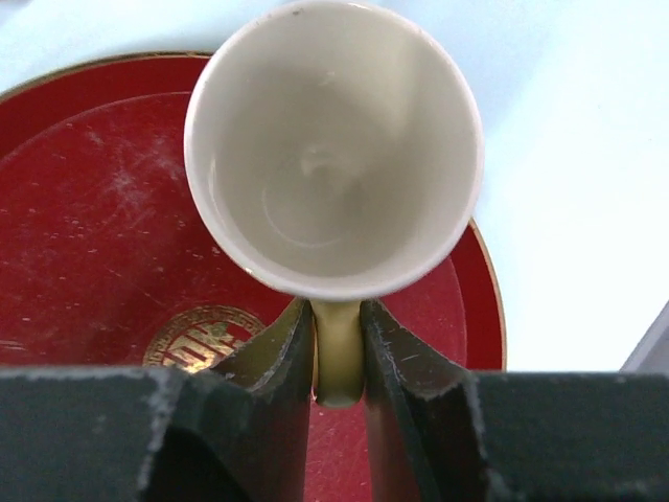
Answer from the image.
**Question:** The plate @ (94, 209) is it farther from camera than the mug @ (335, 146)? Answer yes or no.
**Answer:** Yes

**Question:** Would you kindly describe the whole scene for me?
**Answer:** Two dark gripper fingers are holding a pale mug by its yellowish handle, with its open top facing the camera. Beneath it is a round, dark red surface with a gold rim and a gold emblem. A pale, bluish-white surface surrounds it.

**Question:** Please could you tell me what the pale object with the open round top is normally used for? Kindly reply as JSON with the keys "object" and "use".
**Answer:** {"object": "mug", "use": "holding drinks such as coffee or tea"}

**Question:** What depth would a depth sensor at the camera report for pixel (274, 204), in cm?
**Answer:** ~15.6 centimeters

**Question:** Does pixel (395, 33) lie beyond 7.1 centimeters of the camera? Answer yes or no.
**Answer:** Yes

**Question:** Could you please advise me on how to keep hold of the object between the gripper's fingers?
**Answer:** Keep a firm but gentle grip on its handle, and avoid knocking the rim against anything.

